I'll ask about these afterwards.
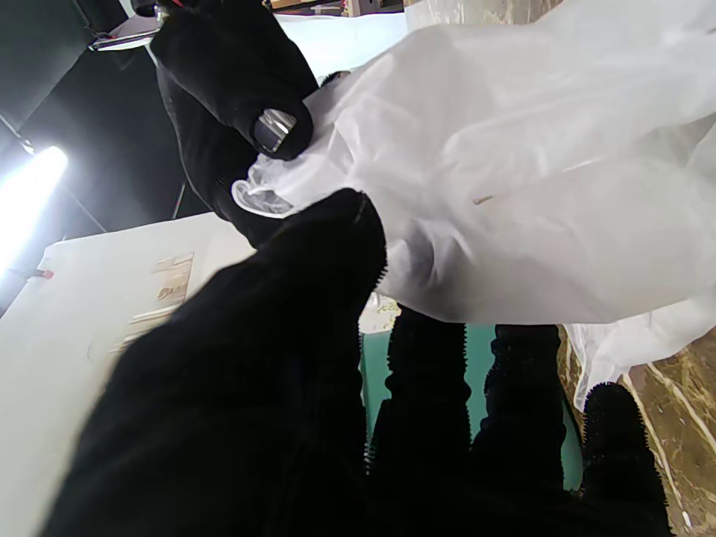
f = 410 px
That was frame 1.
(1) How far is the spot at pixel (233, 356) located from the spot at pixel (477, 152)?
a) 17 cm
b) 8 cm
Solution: b
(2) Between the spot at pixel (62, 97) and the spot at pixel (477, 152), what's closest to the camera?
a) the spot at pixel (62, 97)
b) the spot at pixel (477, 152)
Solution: b
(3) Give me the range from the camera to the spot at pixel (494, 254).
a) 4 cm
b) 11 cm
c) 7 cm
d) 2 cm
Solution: b
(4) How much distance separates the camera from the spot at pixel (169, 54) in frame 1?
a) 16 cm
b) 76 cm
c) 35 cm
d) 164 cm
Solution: a
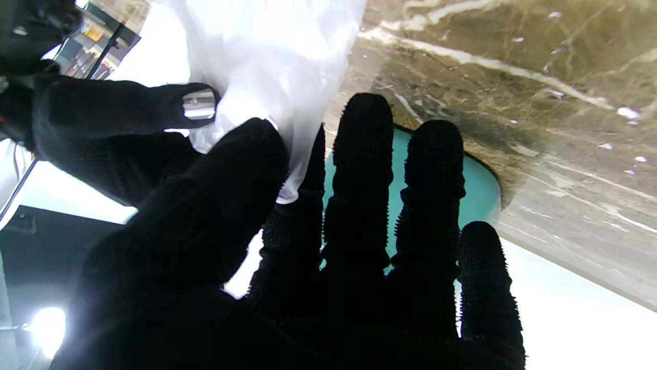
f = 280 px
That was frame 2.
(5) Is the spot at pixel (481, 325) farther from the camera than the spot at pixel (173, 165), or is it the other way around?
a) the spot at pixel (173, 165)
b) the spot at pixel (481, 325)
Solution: a
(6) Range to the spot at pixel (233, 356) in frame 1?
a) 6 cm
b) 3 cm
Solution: a
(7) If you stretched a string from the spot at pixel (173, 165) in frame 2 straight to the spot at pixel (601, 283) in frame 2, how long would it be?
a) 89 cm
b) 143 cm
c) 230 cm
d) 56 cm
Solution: d
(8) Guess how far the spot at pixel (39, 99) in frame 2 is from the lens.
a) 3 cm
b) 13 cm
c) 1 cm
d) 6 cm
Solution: b
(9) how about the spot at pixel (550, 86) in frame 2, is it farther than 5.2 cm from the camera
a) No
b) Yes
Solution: b
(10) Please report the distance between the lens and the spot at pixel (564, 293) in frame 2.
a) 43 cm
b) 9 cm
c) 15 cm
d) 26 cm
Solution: a
